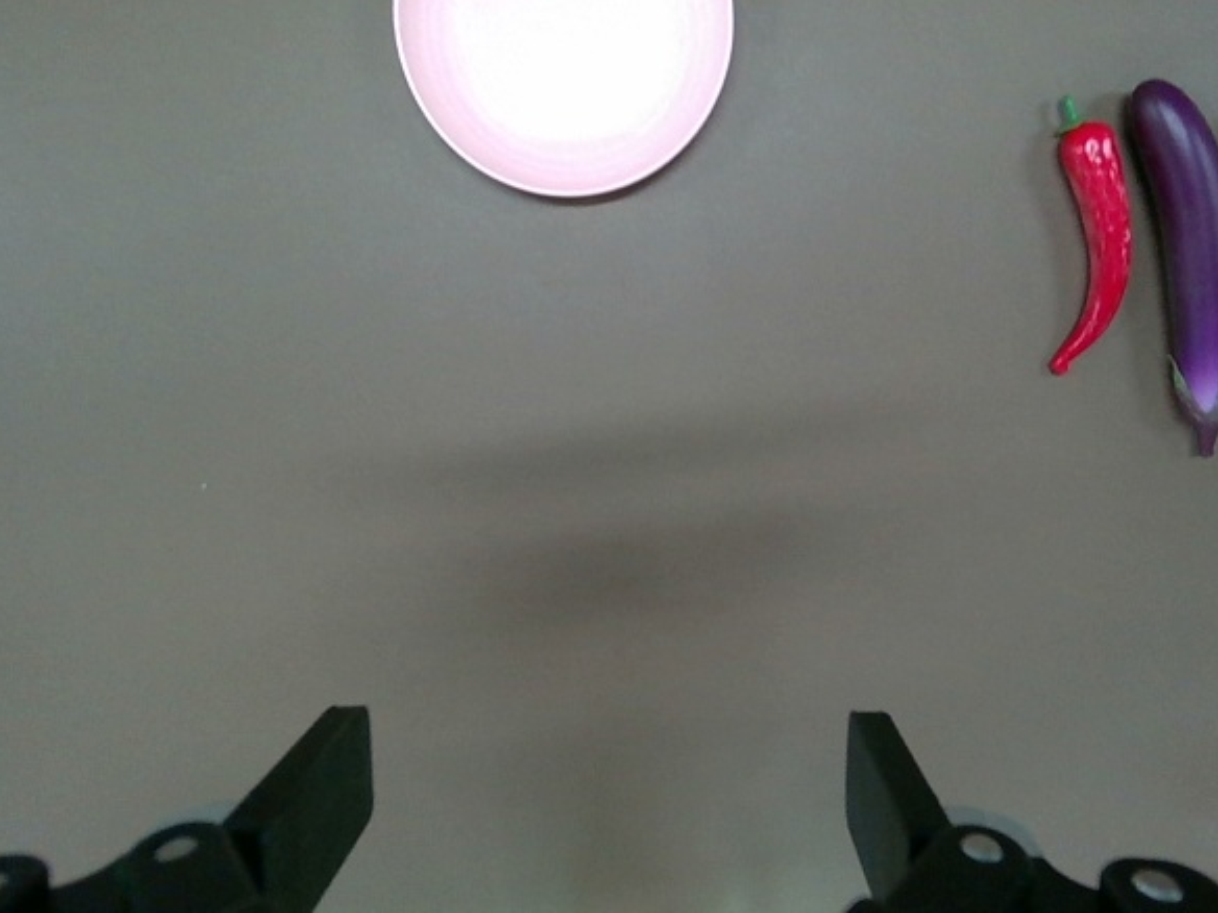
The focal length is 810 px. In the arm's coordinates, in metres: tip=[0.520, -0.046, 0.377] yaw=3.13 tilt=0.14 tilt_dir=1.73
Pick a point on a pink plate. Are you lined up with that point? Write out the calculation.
Pink plate: pixel (564, 48)
Spot straight below the gripper: (632, 384)
Offset right in the image ≈ -0.035 m
Offset up in the image ≈ 0.209 m
Image right, in the arm's axes = (cos(yaw), sin(yaw)) = (cos(3.13), sin(3.13)) = (-1.000, 0.012)
Image up, in the arm's axes = (-sin(yaw), cos(yaw)) = (-0.012, -1.000)
Move = offset right × image right + offset up × image up = -0.035 × (-1.000, 0.012) + 0.209 × (-0.012, -1.000) = (0.032, -0.209) m
Goal = tip + move = (0.520, -0.046) + (0.032, -0.209) = (0.552, -0.255) m
Distance to move = √(0.032² + (-0.209)²) = 0.211 m
Lined up (within 0.02 m)? 0.211 ≥ 0.02, so no
